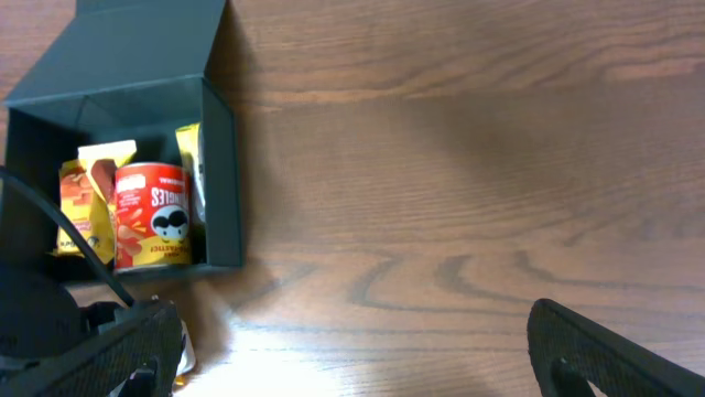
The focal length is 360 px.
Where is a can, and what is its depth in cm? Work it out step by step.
Location: (152, 183)
Edge pixels: (153, 163), (153, 267)
Span in the image = 267 - 163 = 104 px
True span ≈ 9.6 cm
Depth = focal length * true span / span in the image = 360 * 9.6 / 104 = 33.2 cm
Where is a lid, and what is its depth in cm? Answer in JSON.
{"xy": [130, 43], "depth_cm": 38.3}
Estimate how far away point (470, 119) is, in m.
0.40
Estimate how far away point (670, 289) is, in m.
0.35
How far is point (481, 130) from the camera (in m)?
0.39
